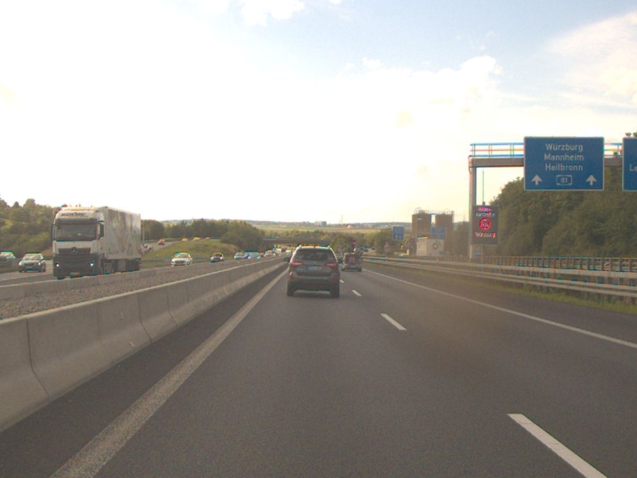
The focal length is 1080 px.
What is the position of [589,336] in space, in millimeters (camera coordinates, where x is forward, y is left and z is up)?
(20688, -5237, -1788)

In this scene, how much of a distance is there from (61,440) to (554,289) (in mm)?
36694

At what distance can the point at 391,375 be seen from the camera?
44.7ft

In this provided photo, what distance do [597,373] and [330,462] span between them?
23.1ft

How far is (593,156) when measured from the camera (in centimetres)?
7357

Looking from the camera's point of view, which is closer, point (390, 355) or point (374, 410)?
point (374, 410)

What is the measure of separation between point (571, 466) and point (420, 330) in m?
14.0

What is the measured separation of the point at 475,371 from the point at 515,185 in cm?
6083

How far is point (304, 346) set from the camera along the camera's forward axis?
17.5 metres

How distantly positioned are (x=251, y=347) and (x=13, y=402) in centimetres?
800

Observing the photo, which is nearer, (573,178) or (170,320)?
(170,320)

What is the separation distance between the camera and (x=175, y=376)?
13080 millimetres

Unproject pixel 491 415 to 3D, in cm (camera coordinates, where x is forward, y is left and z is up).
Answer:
(1037, -167, -163)

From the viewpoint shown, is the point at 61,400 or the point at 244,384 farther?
the point at 244,384

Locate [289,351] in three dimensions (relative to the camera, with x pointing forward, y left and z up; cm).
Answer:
(1675, 44, -167)

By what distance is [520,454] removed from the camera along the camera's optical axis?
27.3ft

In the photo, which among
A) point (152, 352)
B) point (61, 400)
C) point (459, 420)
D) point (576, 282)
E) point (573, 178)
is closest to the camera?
point (459, 420)

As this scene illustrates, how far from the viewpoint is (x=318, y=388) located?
1214 cm

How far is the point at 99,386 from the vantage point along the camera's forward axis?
1206cm

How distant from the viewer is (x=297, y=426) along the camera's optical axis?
9484 mm

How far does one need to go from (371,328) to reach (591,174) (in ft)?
178

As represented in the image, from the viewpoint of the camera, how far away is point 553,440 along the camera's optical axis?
9.01m

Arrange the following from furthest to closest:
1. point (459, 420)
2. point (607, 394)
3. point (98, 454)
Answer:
point (607, 394)
point (459, 420)
point (98, 454)
